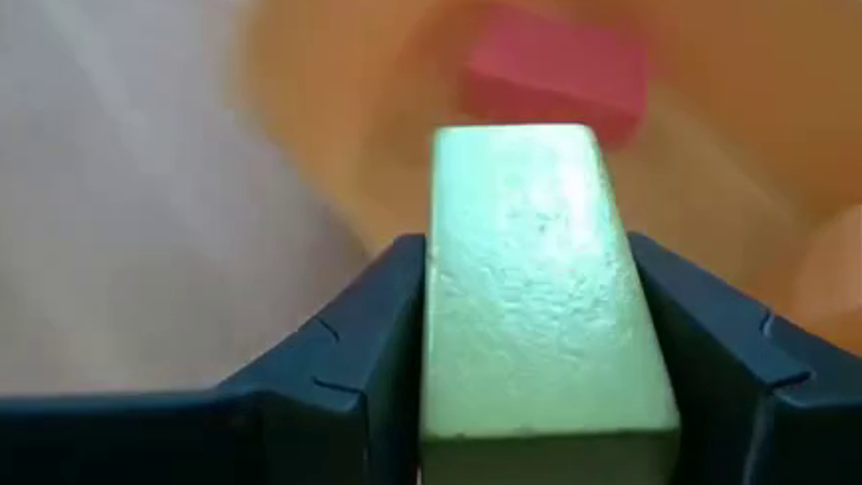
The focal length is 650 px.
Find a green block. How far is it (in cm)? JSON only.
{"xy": [547, 394], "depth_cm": 7.3}
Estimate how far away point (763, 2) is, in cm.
19.1
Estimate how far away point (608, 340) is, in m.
0.079
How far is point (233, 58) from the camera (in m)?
0.152
